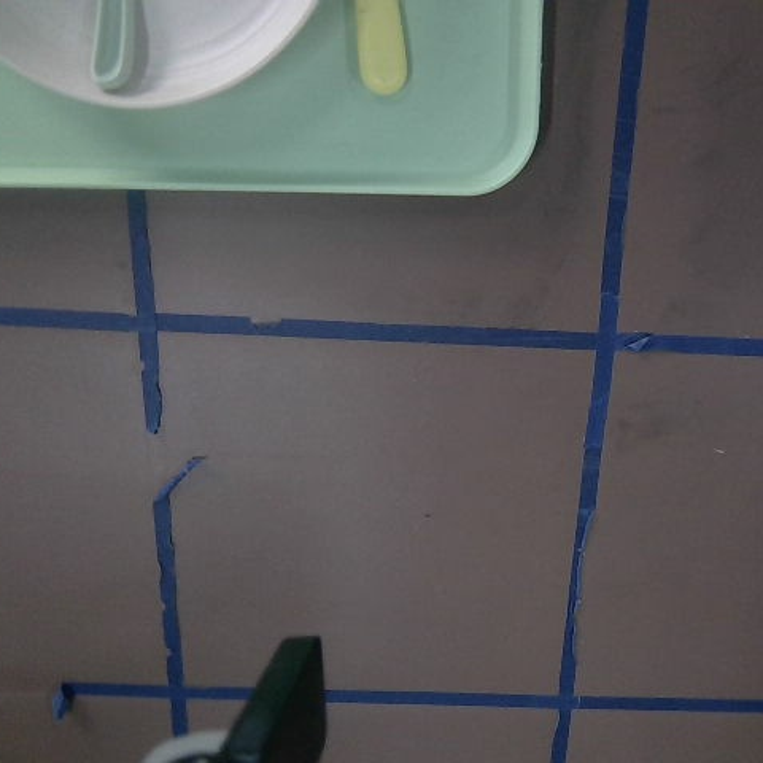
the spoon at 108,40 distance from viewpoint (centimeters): 34.4
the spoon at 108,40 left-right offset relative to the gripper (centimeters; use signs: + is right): -19.1
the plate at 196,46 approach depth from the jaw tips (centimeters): 20.0
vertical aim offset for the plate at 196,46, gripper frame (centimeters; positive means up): +19.4
